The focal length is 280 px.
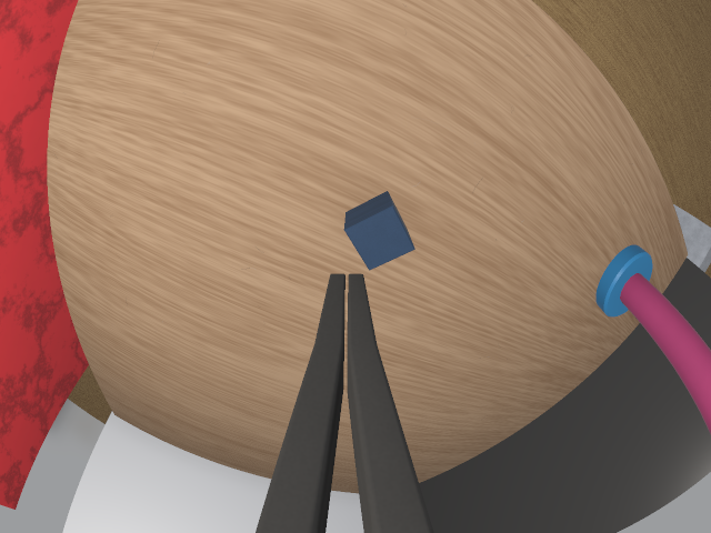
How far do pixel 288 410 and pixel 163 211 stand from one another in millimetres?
287

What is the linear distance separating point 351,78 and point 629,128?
9.68 inches

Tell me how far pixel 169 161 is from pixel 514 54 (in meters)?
0.258

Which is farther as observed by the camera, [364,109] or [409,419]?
[409,419]

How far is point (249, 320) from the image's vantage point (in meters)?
0.245

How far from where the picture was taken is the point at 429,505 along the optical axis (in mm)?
541

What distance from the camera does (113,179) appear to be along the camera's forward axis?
0.551 feet

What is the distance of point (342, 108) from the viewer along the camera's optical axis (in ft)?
0.504

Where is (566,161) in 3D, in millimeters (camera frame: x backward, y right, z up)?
(-163, 165, 82)

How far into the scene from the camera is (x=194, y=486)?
1.435ft

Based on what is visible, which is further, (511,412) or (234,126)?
(511,412)

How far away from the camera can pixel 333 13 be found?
12.0 centimetres

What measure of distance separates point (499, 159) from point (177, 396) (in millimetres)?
502

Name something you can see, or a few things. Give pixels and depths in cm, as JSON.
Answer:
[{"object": "block", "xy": [378, 231], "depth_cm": 16.3}]

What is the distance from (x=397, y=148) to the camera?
0.167m

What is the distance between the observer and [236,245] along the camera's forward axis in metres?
0.204

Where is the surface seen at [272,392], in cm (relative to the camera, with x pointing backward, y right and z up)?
(-30.9, -10.2, -15.6)

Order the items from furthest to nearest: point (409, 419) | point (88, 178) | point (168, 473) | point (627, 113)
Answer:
point (168, 473) > point (409, 419) > point (88, 178) > point (627, 113)
